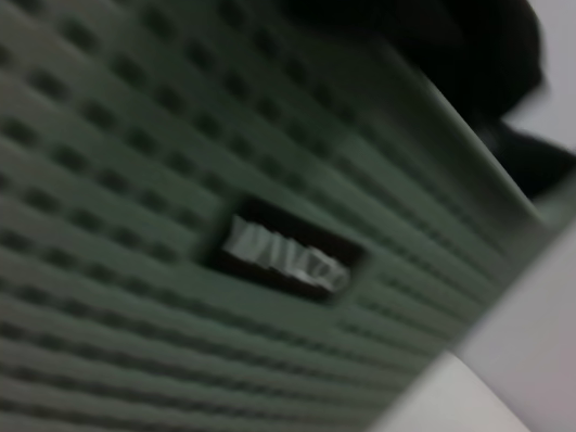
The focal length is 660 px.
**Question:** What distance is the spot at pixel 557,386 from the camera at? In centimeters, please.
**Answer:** ~67.9 centimeters

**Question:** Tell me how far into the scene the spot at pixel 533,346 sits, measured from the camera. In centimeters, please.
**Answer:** ~68.6 centimeters

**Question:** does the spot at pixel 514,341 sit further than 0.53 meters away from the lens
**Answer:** Yes

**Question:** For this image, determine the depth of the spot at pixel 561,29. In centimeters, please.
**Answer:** ~55.1 centimeters

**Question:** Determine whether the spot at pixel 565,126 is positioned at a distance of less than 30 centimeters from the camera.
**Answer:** No

